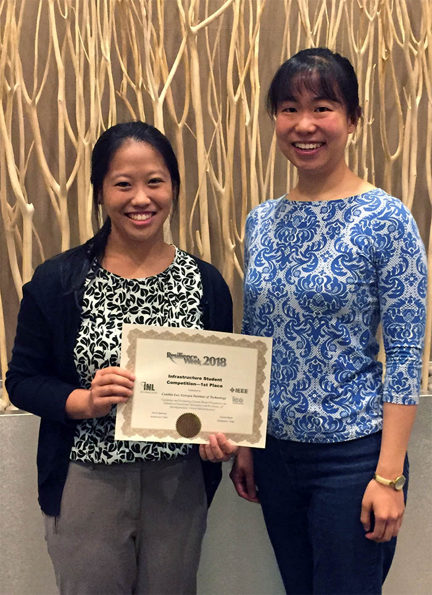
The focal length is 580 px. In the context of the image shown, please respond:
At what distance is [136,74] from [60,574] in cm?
117

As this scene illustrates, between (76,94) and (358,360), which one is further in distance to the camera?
(76,94)

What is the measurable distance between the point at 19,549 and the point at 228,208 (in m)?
1.02

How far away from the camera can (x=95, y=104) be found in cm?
149

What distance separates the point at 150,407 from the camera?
3.02 ft

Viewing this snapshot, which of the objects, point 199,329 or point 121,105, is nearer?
point 199,329

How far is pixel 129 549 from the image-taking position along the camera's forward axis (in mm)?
937

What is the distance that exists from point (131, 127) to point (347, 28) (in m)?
0.94

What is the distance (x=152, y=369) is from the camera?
3.01 feet

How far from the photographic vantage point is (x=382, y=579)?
3.16ft

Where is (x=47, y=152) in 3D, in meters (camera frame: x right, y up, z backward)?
(-0.48, 0.41, -1.63)

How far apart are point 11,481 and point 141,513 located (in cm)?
63

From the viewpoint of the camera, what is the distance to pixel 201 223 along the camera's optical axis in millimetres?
1599

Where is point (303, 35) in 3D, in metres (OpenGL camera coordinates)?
(0.25, 0.76, -1.68)

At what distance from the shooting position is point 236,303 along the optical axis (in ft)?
5.65

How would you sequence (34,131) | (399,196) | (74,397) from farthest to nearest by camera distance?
(399,196) > (34,131) > (74,397)

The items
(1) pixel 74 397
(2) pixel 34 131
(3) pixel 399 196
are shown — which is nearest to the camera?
(1) pixel 74 397

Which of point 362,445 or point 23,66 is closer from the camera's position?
point 362,445

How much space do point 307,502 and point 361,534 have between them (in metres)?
0.10

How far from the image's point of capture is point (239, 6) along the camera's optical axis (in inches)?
59.7

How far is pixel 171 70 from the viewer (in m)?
1.50

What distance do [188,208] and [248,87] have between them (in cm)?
39

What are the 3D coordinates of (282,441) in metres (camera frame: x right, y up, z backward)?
(0.11, -0.24, -0.96)
